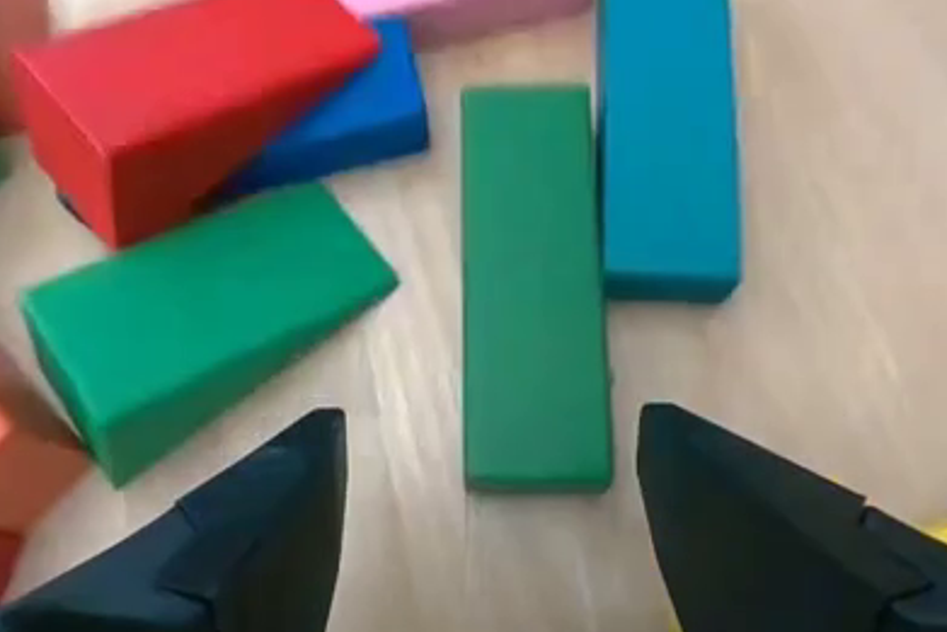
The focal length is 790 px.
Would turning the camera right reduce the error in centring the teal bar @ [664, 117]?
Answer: yes
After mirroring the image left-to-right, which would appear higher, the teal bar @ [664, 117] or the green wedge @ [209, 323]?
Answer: the teal bar
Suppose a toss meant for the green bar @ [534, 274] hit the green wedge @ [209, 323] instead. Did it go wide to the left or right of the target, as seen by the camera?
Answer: left
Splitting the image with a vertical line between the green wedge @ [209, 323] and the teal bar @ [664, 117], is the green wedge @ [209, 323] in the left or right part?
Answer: left
